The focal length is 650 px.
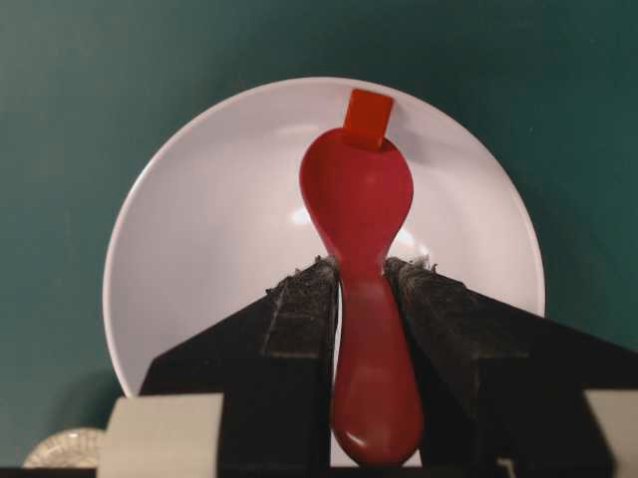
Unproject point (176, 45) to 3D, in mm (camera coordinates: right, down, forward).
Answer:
(-61, -90, 286)

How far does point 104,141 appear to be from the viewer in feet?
0.948

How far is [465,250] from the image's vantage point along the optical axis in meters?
0.256

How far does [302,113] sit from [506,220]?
0.276 ft

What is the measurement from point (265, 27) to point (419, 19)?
0.067 meters

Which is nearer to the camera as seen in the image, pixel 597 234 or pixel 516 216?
pixel 516 216

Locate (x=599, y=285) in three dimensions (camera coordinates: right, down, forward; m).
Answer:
(0.125, 0.016, 0.285)

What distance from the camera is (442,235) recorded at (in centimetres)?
26.3

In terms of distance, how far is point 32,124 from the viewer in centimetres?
29.0

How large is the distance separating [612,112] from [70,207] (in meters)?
0.243

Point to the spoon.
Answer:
(359,200)

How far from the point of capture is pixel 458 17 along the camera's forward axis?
28.1 centimetres

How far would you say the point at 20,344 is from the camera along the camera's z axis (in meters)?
0.295

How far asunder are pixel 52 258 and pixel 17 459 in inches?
3.73

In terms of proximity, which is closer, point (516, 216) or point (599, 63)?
point (516, 216)

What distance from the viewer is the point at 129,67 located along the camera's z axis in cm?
28.7

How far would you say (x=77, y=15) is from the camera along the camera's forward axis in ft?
0.941

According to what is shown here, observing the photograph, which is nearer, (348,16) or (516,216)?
(516,216)
